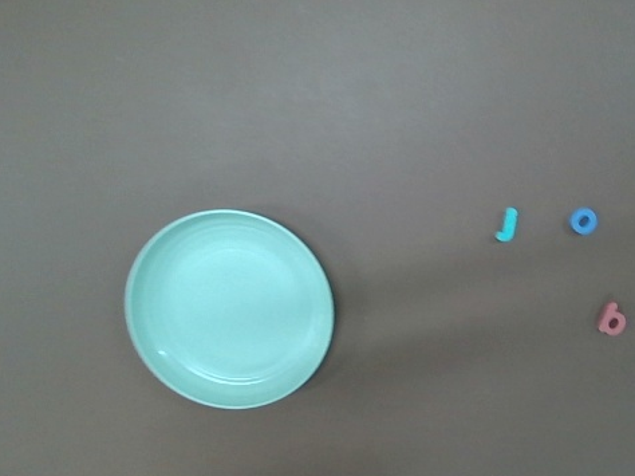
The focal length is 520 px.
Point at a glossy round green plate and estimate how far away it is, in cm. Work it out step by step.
Position in the image: (231, 299)
Opposite edges: (125, 309), (332, 309)
Size in pixels = 332 - 125 = 207 px
True size ≈ 19.8 cm
Distance = focal length · true size / size in pixels = 520 · 19.8 / 207 = 49.7 cm
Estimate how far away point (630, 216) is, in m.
0.513
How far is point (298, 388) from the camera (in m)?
0.514
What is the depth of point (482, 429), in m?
0.559
